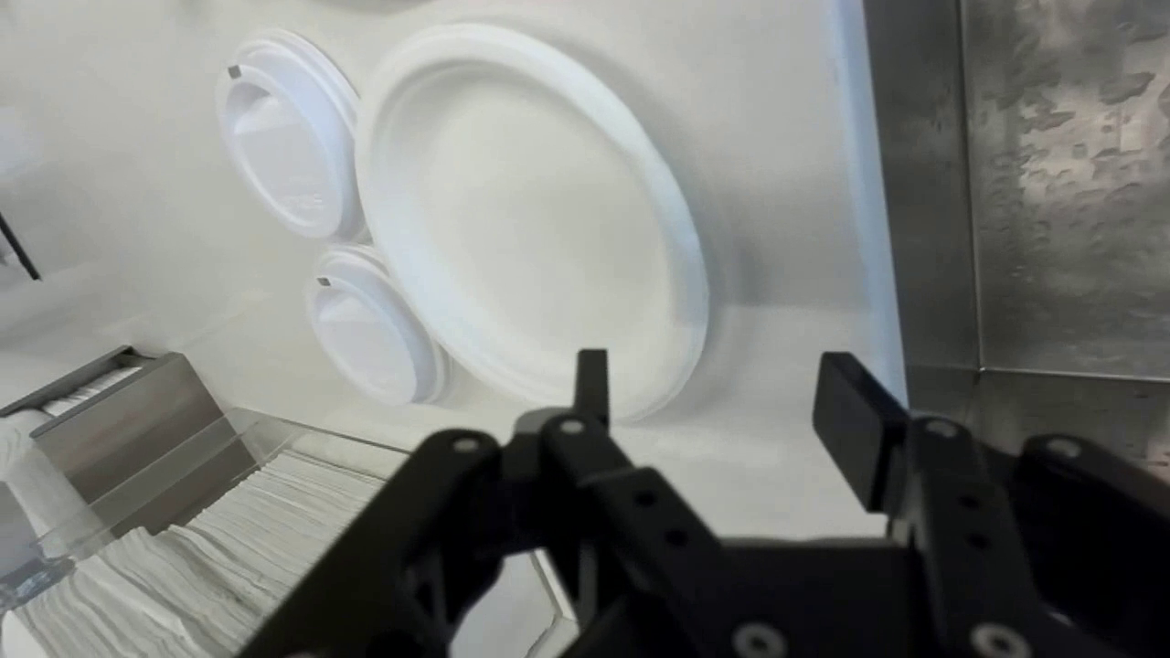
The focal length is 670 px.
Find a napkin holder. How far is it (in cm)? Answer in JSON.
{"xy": [146, 412], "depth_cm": 53.5}
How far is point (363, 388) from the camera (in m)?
0.350
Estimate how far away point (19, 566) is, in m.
0.647
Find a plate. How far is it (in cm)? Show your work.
Position in the image: (539, 219)
Edge pixels: (411, 40), (654, 412)
Span in the image = √((654 - 411)² + (412 - 40)²) = 444 px
True span ≈ 14.8 cm
Distance = focal length × true span / span in the image = 670 × 14.8 / 444 = 22.3 cm
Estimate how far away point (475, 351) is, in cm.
28.5
